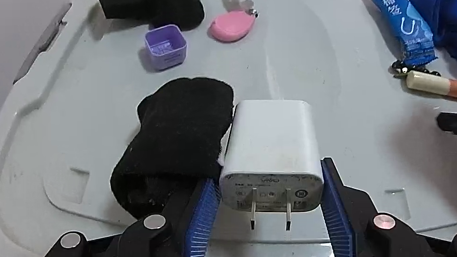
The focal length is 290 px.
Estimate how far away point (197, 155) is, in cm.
10.4
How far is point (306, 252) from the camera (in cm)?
16.2
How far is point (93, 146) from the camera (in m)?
0.182
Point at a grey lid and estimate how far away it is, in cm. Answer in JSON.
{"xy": [316, 46], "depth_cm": 28.3}
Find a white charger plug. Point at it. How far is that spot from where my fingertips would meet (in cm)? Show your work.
Where the fingertips would meet: at (270, 174), depth ~ 13.1 cm
White charger plug: at (271, 153), depth ~ 11.2 cm
Forward = object depth - fingertip depth = 11.2 - 13.1 = -1.9 cm
Right of the fingertips ~ 0.0 cm
Down from the fingertips ~ -1.4 cm
Total distance = sqrt(forward**2 + right**2 + down**2) = sqrt((-1.9)**2 + 0.0**2 + (-1.4)**2) = 2.4 cm
